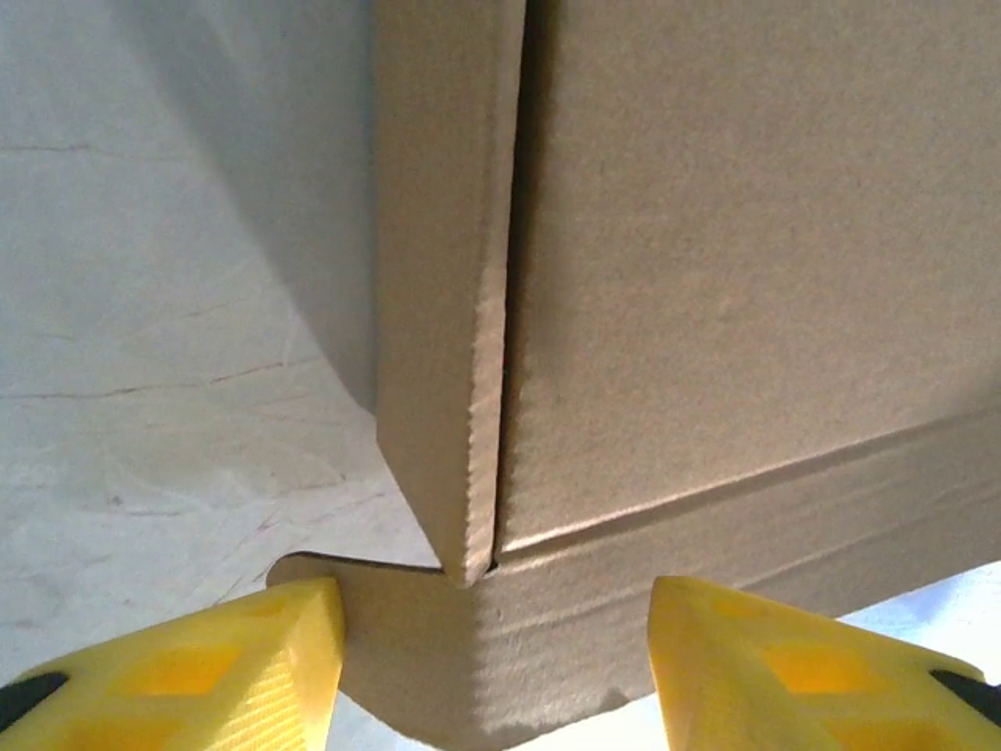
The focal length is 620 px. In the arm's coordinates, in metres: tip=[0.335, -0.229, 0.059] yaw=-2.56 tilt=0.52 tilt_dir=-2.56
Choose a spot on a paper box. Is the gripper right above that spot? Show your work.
Paper box: pixel (735, 251)
Going straight down, the gripper lands at: (490, 601)
Gap right in the picture ≈ 0.042 m
Gap up in the picture ≈ 0.049 m
Picture right, in the arm's axes = (cos(yaw), sin(yaw)) = (cos(-2.56), sin(-2.56)) = (-0.836, -0.549)
Picture up, in the arm's axes = (-sin(yaw), cos(yaw)) = (0.549, -0.836)
Move = gap right × picture right + gap up × picture up = 0.042 × (-0.836, -0.549) + 0.049 × (0.549, -0.836) = (-0.008, -0.064) m
Goal = tip + move = (0.335, -0.229) + (-0.008, -0.064) = (0.327, -0.293) m
Distance to move = √((-0.008)² + (-0.064)²) = 0.064 m
Lined up (within 0.02 m)? 0.064 ≥ 0.02, so no
